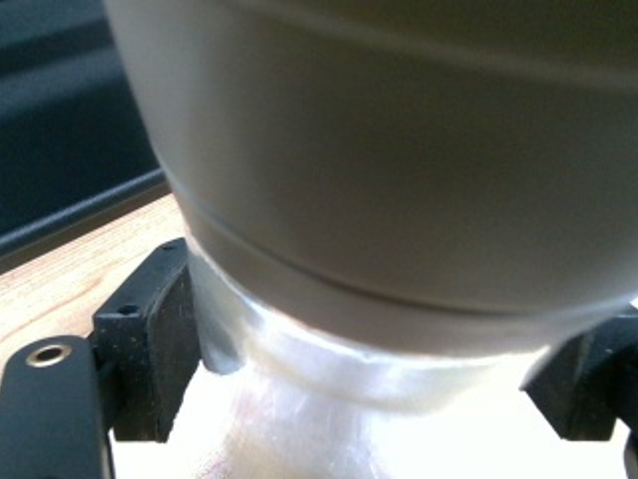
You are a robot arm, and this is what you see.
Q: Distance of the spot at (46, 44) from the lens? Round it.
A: Approx. 0.22 metres
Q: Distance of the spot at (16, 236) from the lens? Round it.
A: Approx. 0.14 metres
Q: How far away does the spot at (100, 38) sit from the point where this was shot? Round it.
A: Approx. 0.23 metres
